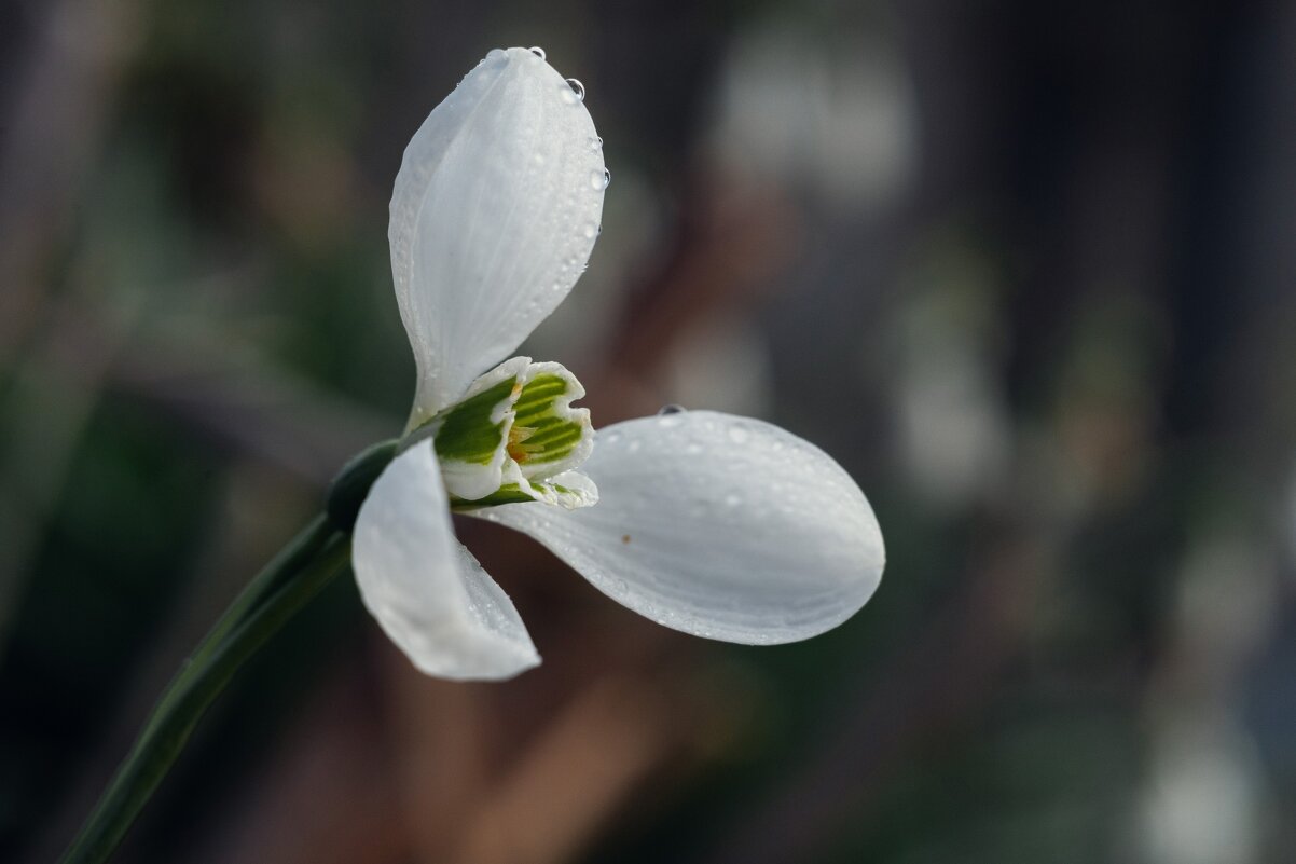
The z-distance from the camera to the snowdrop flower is 11 cm.
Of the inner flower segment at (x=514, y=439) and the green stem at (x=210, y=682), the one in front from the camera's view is the green stem.
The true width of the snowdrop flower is 3 cm.
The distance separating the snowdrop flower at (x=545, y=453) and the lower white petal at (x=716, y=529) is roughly 1 cm.
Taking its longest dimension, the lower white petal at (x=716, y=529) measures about 2 cm.
